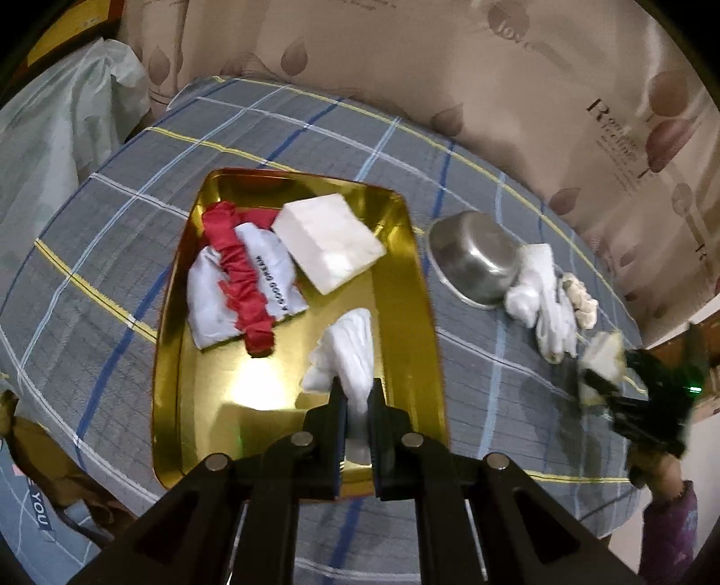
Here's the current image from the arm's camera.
estimated depth of the spot at (x=350, y=489) = 5.4 inches
depth reading for the spot at (x=325, y=537) = 5.7 inches
sensor-to-spot at (x=476, y=258) distance = 10.1 inches
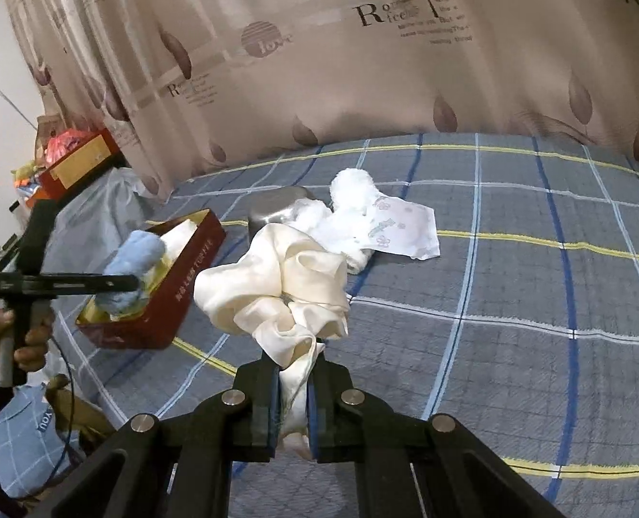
estimated depth of the spot at (x=177, y=79) = 23.8 inches
depth reading for the spot at (x=381, y=42) = 15.6 inches
sensor-to-spot at (x=494, y=135) distance = 16.2 inches
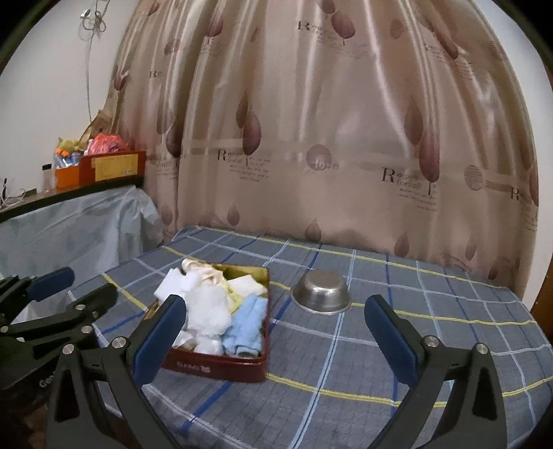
estimated depth of the spot at (x=418, y=261) = 21.5 inches
depth reading for the spot at (x=170, y=74) = 22.2 inches
sensor-to-spot at (x=121, y=271) distance = 16.7 inches
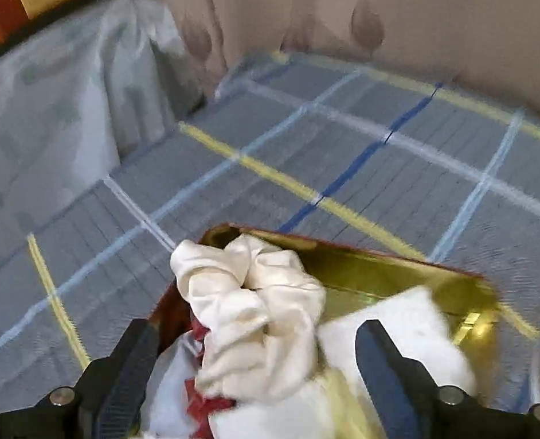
estimated depth of the spot at (x=385, y=294) = 7.9 inches
depth reading for the spot at (x=51, y=200) = 27.4 inches
sensor-to-spot at (x=316, y=129) distance = 14.0 inches
